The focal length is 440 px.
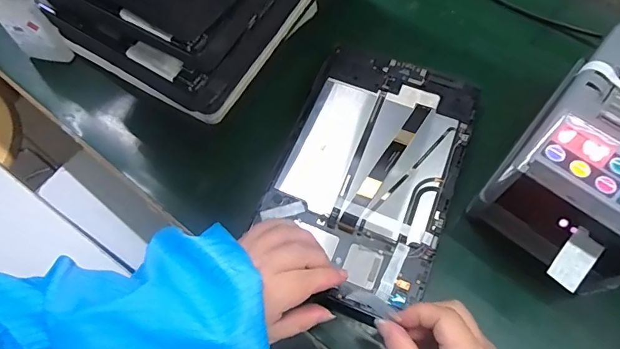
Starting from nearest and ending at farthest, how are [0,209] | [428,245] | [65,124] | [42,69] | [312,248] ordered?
[312,248] → [428,245] → [65,124] → [42,69] → [0,209]

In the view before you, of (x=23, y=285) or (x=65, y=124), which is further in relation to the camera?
(x=65, y=124)

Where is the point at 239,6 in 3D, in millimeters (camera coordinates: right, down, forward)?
(-49, -117, 305)

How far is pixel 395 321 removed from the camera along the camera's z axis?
29.9 centimetres

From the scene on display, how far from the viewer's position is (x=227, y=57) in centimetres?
31.9

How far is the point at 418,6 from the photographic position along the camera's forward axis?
0.509 m

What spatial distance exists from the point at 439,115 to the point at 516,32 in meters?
0.193

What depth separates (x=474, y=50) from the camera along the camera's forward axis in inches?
19.34

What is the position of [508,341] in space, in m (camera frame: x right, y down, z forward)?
(0.160, 0.135, 0.353)

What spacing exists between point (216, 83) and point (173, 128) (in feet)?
0.451

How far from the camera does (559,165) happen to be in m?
0.277

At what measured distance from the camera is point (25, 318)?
260mm

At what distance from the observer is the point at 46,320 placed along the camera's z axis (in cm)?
25.6

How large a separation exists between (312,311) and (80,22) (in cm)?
27.5

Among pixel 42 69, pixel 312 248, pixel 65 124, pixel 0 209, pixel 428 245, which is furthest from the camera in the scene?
pixel 0 209

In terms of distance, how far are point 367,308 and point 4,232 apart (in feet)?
2.216

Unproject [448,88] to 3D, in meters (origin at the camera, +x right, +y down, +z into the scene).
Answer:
(0.134, -0.083, 0.423)

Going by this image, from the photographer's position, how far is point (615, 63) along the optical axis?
30.4cm

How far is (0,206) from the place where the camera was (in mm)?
707

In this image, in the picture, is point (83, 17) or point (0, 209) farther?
point (0, 209)

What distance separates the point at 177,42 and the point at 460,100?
26.3 cm

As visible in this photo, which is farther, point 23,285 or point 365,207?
point 365,207

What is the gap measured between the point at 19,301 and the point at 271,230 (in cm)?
16.2
